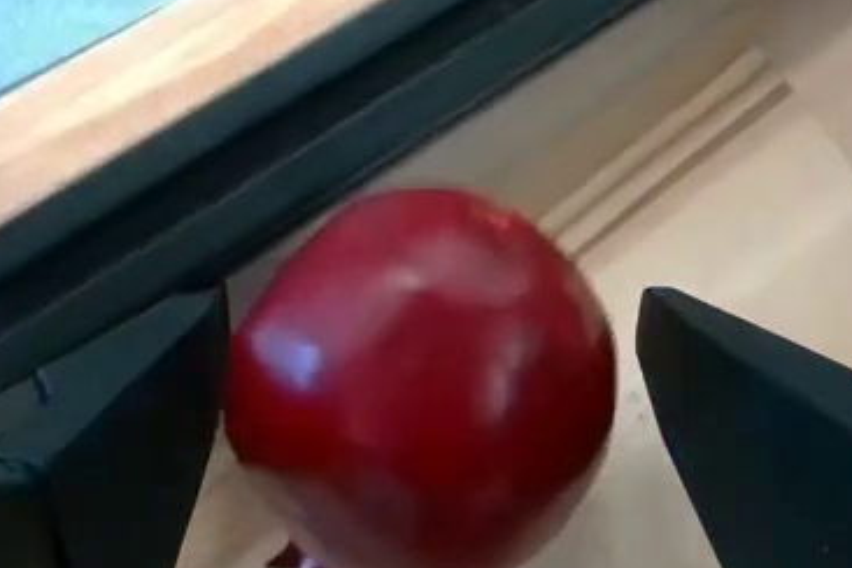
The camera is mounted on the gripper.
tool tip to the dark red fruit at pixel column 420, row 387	24 mm
